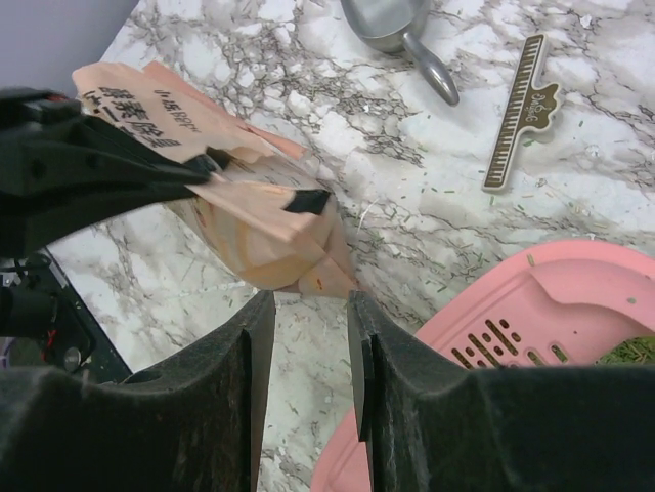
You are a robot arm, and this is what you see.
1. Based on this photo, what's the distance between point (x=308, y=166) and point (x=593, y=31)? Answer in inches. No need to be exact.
11 inches
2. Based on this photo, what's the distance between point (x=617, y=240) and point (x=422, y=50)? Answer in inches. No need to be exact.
9 inches
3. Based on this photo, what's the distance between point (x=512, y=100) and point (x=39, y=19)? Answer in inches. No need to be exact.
26 inches
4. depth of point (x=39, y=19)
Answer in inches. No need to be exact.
23 inches
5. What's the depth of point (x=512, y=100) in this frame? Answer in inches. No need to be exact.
14 inches
